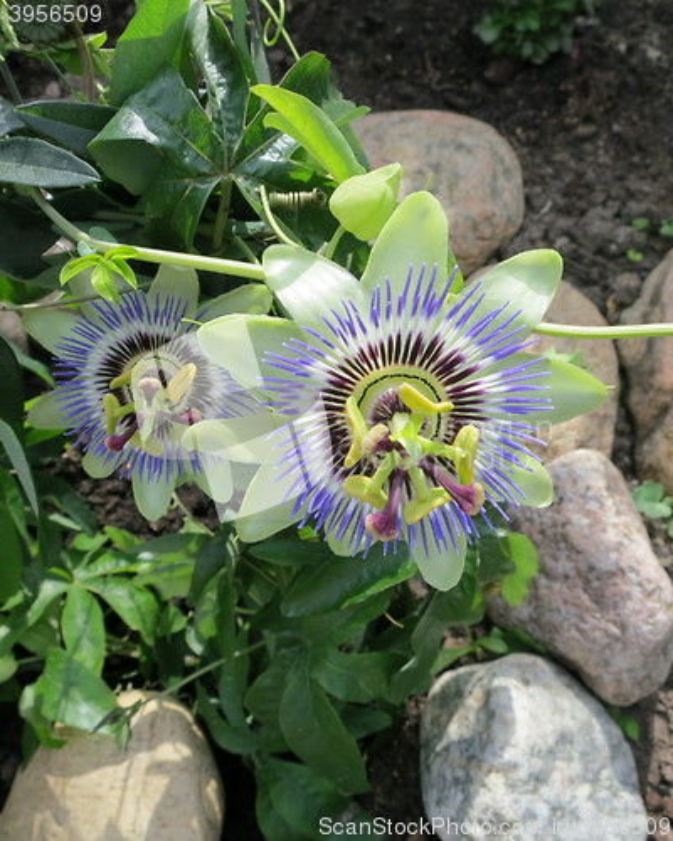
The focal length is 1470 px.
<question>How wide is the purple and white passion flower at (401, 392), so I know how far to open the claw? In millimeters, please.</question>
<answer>88 millimeters or so.</answer>
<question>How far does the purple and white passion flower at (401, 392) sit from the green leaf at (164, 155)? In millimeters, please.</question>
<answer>Somewhere around 86 millimeters.</answer>
